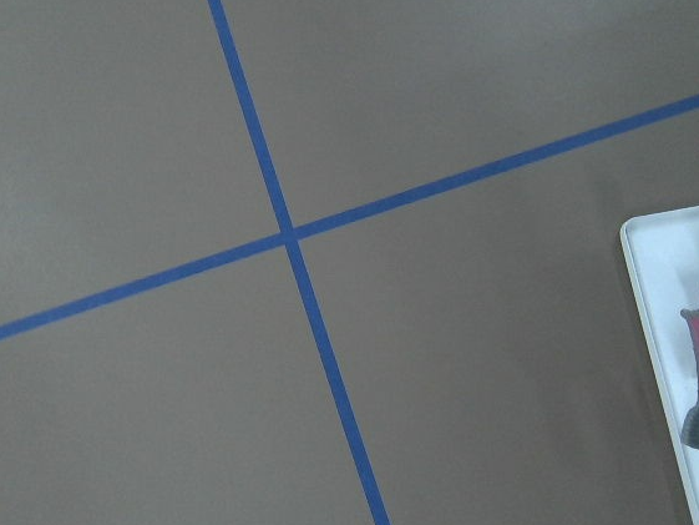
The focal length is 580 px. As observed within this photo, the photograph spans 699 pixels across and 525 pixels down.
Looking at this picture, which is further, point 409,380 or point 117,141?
point 117,141

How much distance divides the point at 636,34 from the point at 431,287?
0.256m

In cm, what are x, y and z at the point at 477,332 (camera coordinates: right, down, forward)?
(9.2, 5.0, 41.9)

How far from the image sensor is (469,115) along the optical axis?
44.7 centimetres

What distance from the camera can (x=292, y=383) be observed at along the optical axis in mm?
414

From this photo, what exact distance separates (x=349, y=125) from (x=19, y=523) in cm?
37.4

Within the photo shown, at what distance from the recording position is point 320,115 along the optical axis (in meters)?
0.448

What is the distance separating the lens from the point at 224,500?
15.75 inches

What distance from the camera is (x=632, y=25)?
45.9 cm

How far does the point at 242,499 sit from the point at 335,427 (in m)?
0.082

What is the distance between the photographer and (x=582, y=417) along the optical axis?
40.9cm

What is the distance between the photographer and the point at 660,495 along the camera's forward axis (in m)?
0.399

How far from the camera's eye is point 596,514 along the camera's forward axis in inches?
15.65

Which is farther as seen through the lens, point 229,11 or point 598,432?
point 229,11

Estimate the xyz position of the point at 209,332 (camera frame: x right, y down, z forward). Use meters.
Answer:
(-0.102, 0.051, 0.420)

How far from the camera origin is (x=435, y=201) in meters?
0.436

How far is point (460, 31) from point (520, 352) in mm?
251

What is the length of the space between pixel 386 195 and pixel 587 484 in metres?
0.248

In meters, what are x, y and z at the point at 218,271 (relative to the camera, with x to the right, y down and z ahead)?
(-0.097, 0.006, 0.428)

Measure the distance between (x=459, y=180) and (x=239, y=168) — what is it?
16.6 cm
